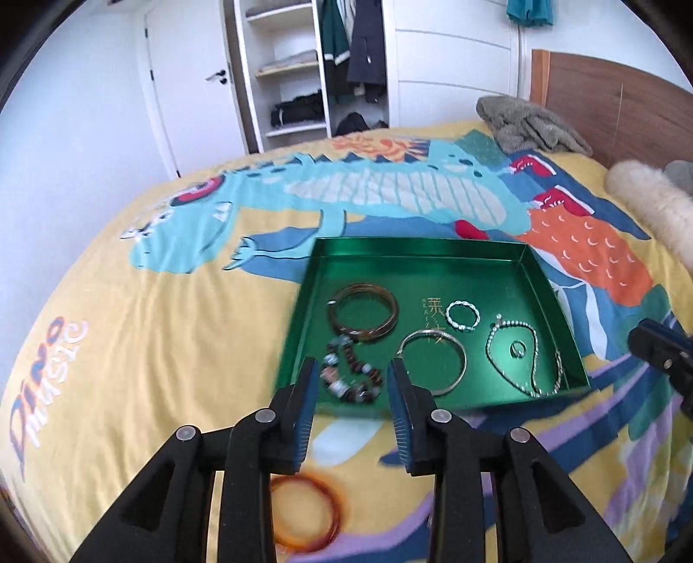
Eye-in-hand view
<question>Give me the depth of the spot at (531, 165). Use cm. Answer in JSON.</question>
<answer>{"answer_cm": 48.6}</answer>
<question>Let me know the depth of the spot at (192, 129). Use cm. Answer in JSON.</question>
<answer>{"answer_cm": 146.6}</answer>
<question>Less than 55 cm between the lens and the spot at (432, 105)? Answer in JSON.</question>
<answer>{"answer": false}</answer>
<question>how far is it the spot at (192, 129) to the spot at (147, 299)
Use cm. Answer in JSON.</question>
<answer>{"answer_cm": 191.7}</answer>
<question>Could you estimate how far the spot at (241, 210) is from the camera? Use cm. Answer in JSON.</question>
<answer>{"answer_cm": 49.7}</answer>
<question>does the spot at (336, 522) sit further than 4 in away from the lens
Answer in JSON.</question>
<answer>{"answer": true}</answer>
